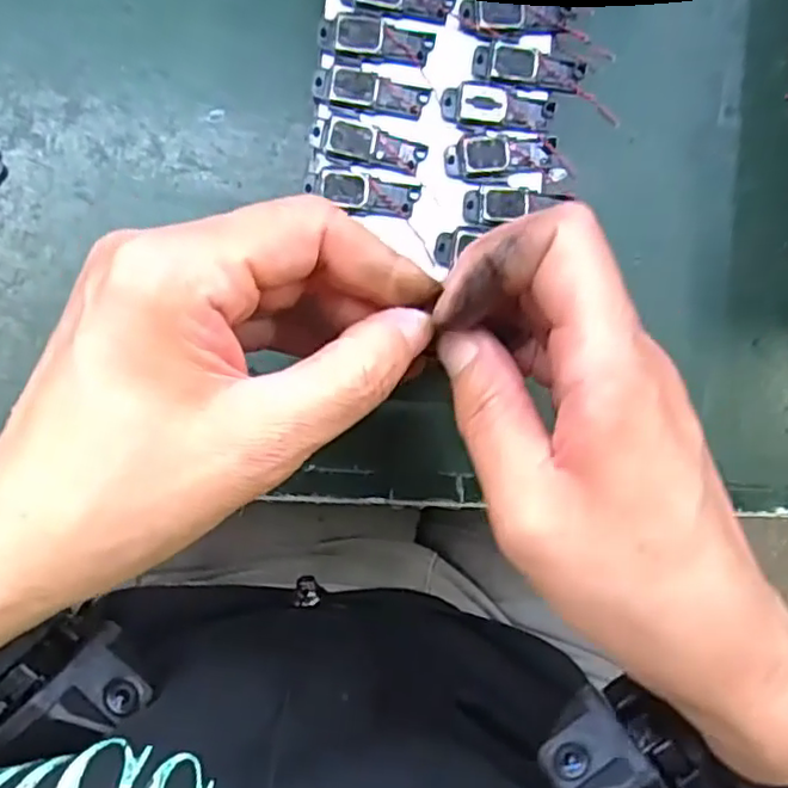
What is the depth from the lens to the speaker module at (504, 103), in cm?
26.2
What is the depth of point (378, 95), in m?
0.256
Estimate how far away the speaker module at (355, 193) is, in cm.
25.7
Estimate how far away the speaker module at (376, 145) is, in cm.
25.7
